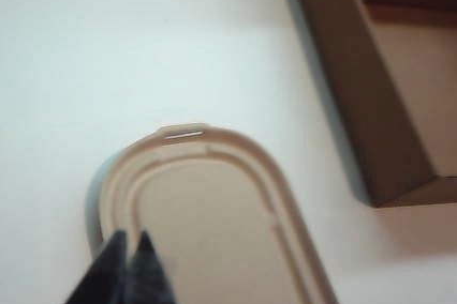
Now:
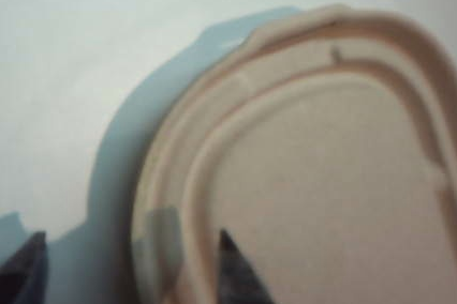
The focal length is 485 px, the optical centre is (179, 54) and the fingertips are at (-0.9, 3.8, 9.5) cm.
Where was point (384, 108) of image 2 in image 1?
[238, 179]
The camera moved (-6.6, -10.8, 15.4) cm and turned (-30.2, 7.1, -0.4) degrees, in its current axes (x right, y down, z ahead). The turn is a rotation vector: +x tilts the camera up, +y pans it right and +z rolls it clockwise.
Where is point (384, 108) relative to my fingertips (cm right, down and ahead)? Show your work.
Same point in image 1: (238, 179)
Lens distortion: small
With the camera's turn undone = (238, 179) rotated by (30.2, -7.1, 0.4) degrees = (176, -83)
Shift in x = 176 - 384 = -208 px
Pixels from centre = 176 - 179 = -3 px
Depth = (focal length · move right - pixels from centre · move ahead) / shift = (485 · (-6.6) - (-3) · 15.4) / (-208) = (-3201 - (-46.2)) / (-208) = -3154.8 / (-208) = 15.2 cm
Right of the camera = (x - centre x) · depth / focal length = (384 - 179) · 15.2 / 485 = 6.4 cm
Down from the camera = (y - centre y) · depth / focal length = (108 - 54) · 15.2 / 485 = 1.7 cm
From the fingertips = (right, down, depth) - fingertips = (6.4, 1.7, 15.2) - (-0.9, 3.8, 9.5) = (7.3, -2.1, 5.7) cm
Between the fingers? no
